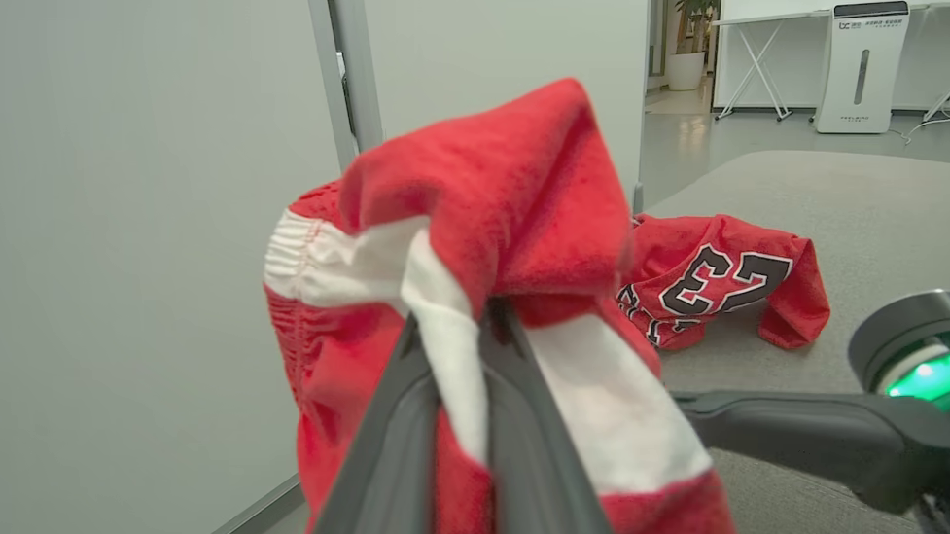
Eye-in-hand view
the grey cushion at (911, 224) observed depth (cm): 61.0
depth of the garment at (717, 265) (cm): 42.1
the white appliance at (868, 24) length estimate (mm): 629
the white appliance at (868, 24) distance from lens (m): 2.238
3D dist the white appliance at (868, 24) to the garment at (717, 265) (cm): 282.5
